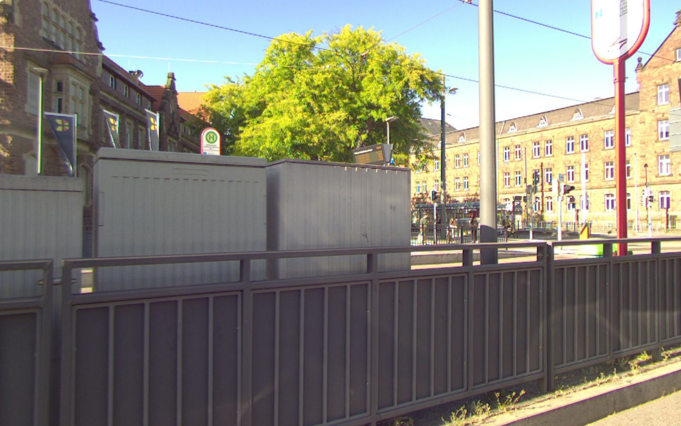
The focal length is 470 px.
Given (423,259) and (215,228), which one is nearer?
(215,228)

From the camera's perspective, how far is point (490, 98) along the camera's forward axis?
3.07 meters

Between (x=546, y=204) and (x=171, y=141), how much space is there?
50627 mm

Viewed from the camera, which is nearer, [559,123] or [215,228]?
[215,228]

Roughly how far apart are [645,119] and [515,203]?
16660mm

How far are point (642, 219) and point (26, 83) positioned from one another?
60621 millimetres

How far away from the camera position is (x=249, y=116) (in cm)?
3141

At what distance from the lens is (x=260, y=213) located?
7.47 ft

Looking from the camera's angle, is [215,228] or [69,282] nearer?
[215,228]

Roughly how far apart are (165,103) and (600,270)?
51.0m

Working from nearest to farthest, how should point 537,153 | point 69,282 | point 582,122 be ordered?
point 69,282 < point 582,122 < point 537,153

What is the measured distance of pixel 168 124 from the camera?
163ft

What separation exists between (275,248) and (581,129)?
68.9 m

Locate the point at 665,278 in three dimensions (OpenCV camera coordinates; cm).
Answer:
(274, 53, 407)

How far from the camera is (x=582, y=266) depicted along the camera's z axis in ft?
11.3

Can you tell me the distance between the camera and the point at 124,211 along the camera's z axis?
6.35ft

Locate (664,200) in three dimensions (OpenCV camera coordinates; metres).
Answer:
(38.98, -1.45, 57.91)

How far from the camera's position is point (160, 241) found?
201cm

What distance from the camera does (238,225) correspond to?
221cm

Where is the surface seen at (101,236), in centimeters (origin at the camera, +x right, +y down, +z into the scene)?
(-98, 9, 189)

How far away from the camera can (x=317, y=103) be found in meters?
28.6

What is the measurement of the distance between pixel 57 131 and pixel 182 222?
2444 centimetres

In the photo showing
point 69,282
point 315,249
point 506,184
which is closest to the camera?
point 315,249
